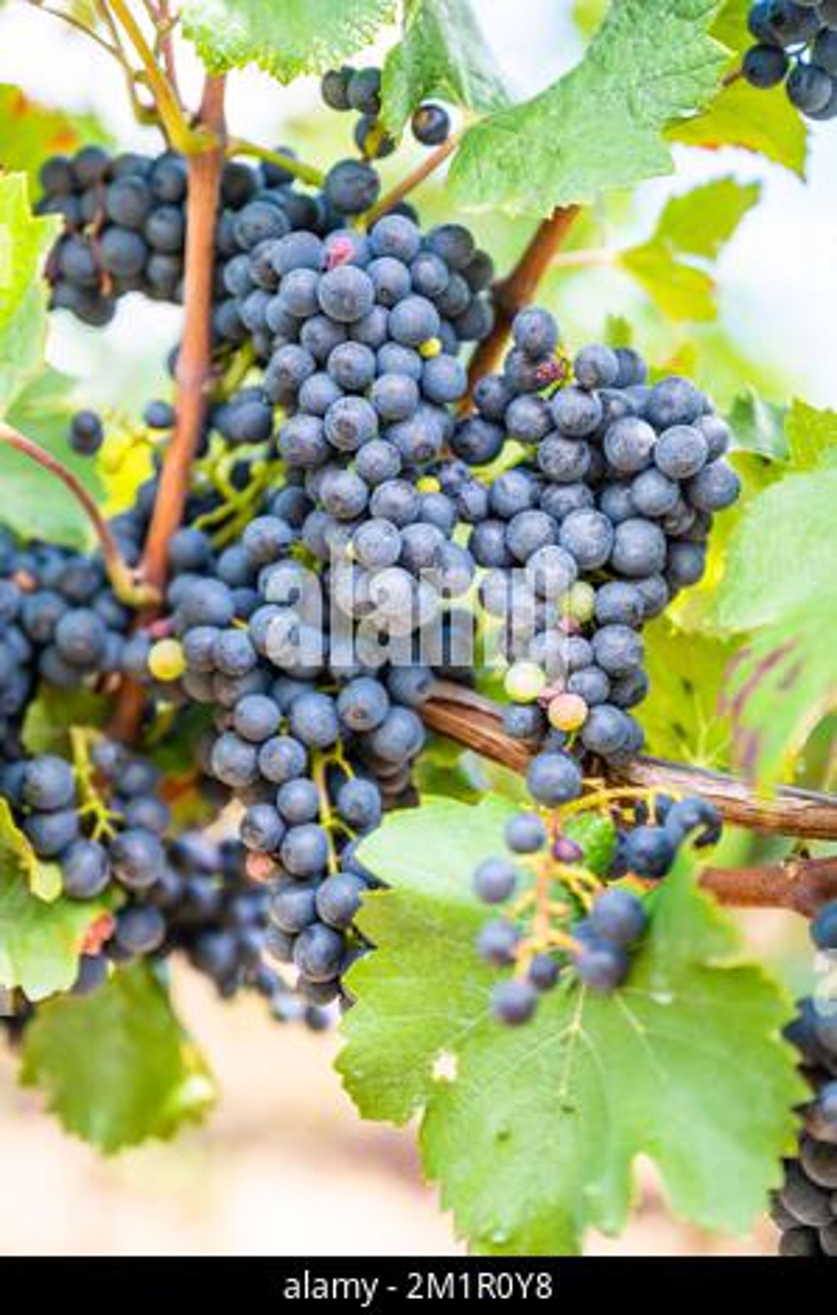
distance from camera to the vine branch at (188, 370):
76.1 centimetres
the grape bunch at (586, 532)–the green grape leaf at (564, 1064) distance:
13.5 centimetres
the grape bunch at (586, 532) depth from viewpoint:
67.6 centimetres
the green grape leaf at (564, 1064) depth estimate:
63.9 centimetres
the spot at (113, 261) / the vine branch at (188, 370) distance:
4.3 centimetres
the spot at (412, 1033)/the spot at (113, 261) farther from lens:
the spot at (113, 261)
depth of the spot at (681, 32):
67.6 centimetres
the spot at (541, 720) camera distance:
68.5 centimetres
